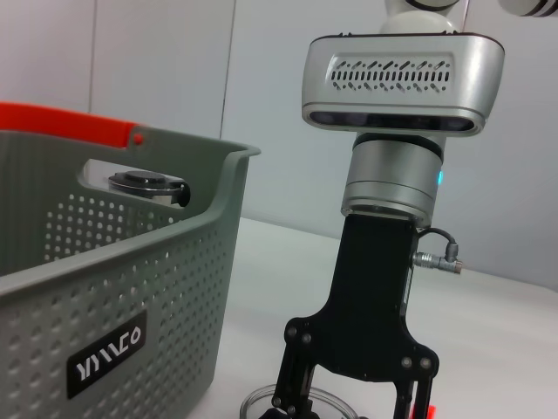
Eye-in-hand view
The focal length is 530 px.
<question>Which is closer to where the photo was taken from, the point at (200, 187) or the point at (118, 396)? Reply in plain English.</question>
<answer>The point at (118, 396) is nearer.</answer>
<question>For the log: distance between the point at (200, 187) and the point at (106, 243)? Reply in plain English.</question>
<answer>I get 10.8 cm.</answer>
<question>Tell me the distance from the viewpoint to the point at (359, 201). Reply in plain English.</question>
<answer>I'd estimate 30.8 cm.</answer>
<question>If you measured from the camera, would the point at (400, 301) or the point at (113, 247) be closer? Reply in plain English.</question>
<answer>That's the point at (113, 247).</answer>
